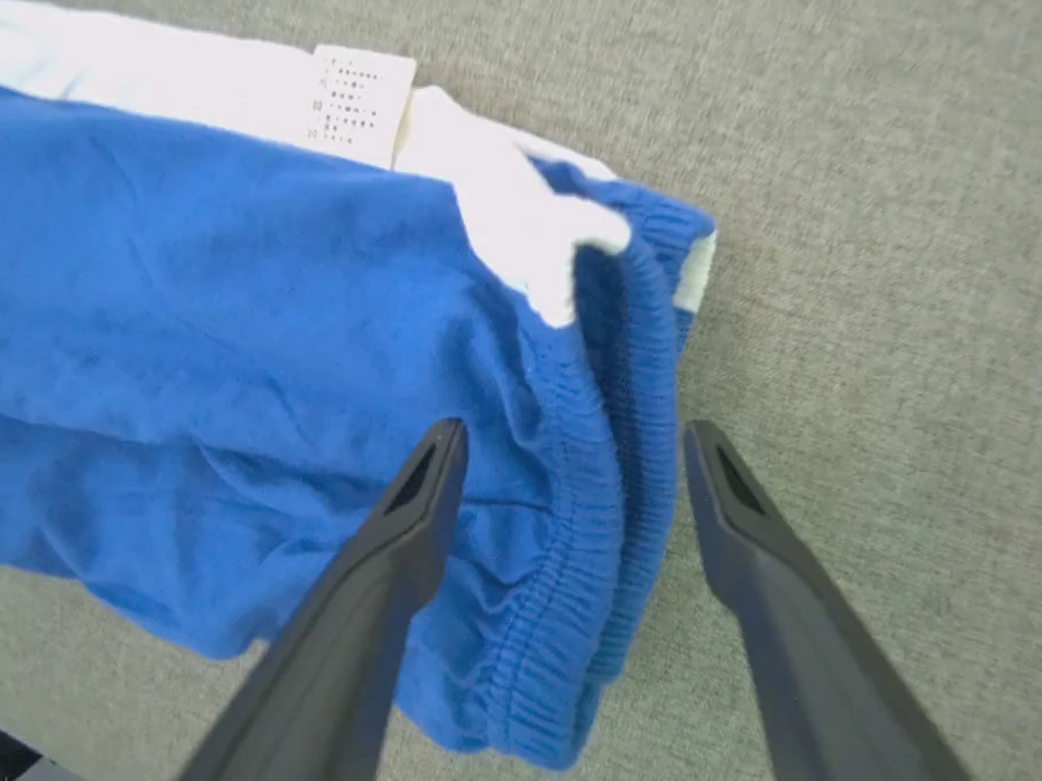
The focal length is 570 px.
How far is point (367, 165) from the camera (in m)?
0.13
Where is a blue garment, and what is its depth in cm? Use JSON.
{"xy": [177, 312], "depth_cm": 12.5}
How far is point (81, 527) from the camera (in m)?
0.14
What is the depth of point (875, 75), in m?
0.14
